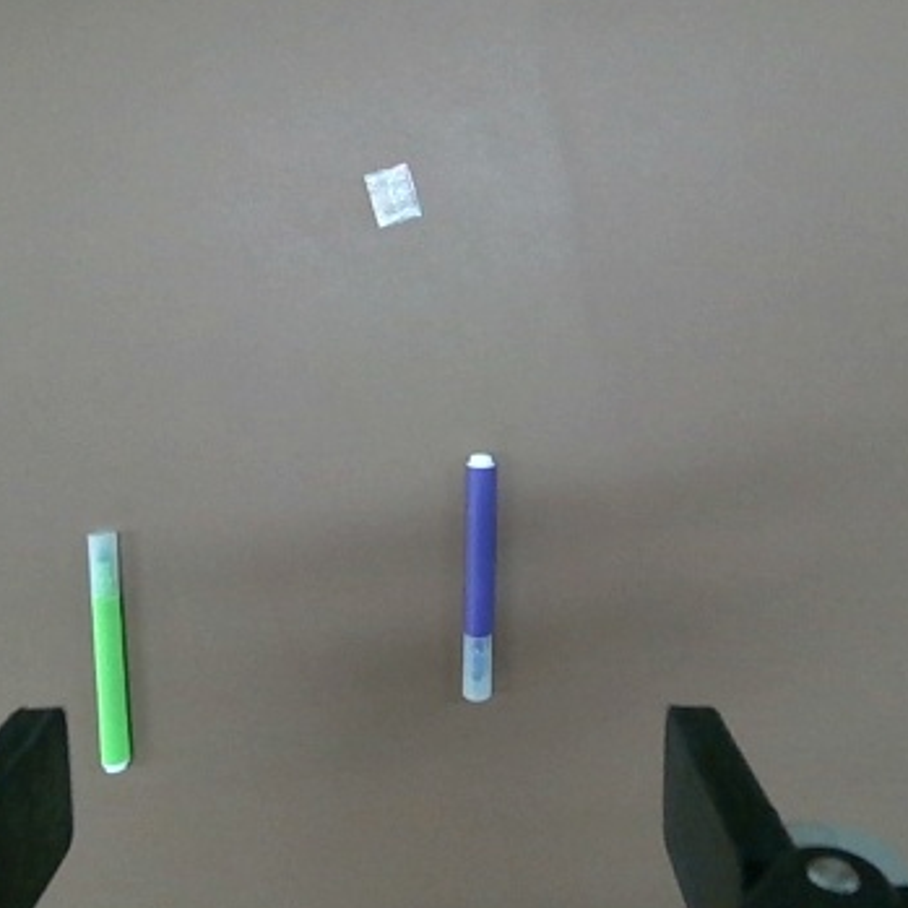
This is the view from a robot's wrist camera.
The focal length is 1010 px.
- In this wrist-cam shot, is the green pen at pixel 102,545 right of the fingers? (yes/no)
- No
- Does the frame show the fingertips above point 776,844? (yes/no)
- Yes.
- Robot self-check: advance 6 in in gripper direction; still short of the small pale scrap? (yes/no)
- Yes
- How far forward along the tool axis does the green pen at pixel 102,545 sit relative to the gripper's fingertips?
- 15.1 in from the fingertips.
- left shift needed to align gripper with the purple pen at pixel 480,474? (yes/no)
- No
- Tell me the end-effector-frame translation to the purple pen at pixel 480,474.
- The gripper should go 1.4 in to the right, 1.5 in down and 14.6 in forward.
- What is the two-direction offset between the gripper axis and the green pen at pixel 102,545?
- In the end effector's frame, pointing the fingers straight at the green pen at pixel 102,545 calls for a shift of 6.8 in to the left and 3.1 in down.
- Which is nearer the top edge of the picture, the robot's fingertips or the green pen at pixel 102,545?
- The green pen at pixel 102,545 is nearer the top of the picture than the robot's fingertips.
